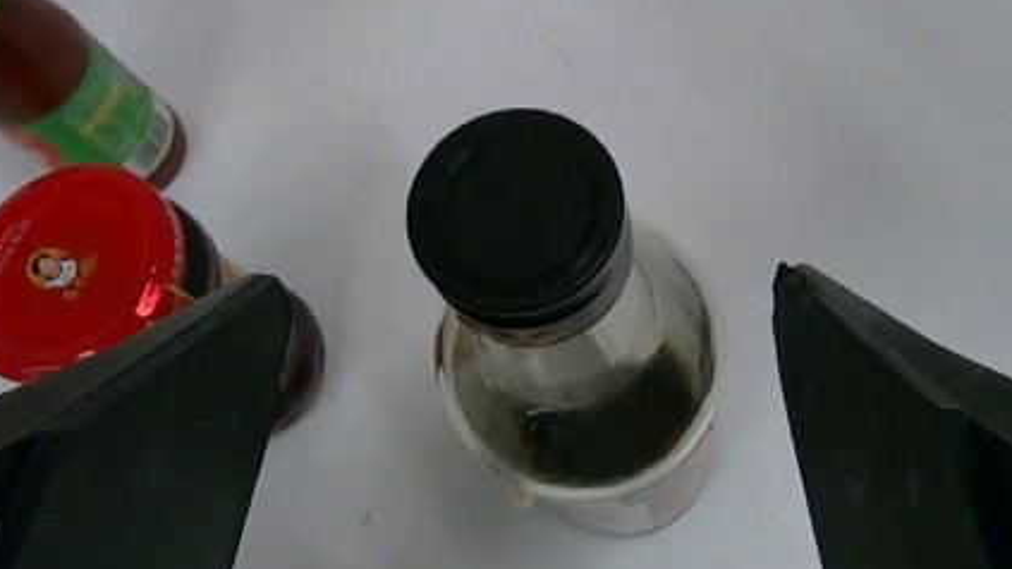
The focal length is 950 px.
How wide do my fingers need to spread to hold the black cap? A rough figure will do.
Answer: Approx. 3 centimeters.
Which of these is closer to the viewer: the black cap or the red lid?
Answer: The black cap.
